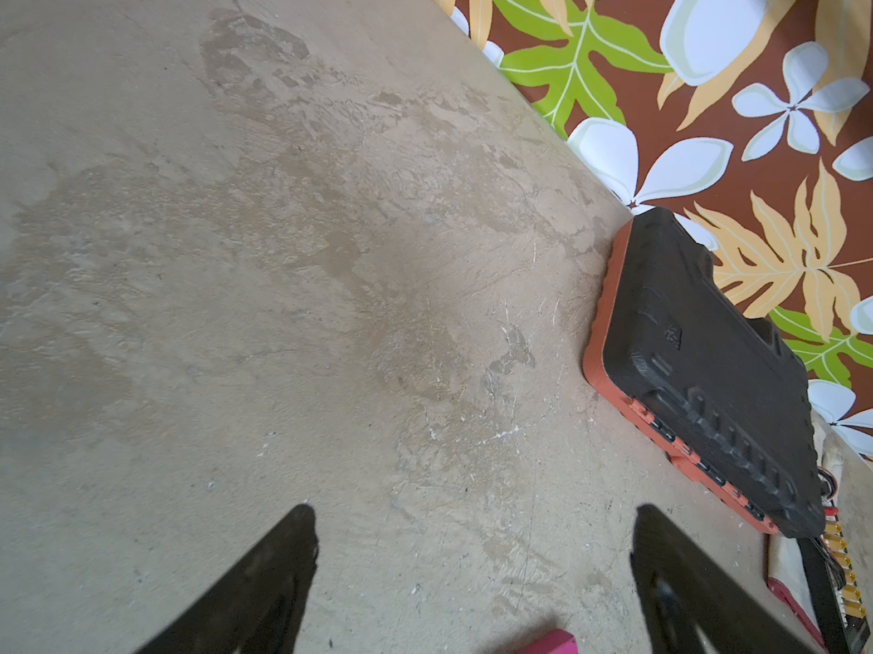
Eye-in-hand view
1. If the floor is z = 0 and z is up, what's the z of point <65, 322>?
0.0 inches
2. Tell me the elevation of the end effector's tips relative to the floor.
4.8 inches
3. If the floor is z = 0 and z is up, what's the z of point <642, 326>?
2.2 inches
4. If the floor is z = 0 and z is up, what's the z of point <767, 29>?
6.7 inches
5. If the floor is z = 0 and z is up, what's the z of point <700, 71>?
4.7 inches
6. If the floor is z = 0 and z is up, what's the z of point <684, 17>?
5.2 inches
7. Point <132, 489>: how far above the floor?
0.0 inches
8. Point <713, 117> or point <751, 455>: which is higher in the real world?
Point <713, 117>
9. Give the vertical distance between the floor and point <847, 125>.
7.0 inches
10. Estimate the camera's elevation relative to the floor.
8.3 inches
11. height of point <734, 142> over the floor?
4.2 inches
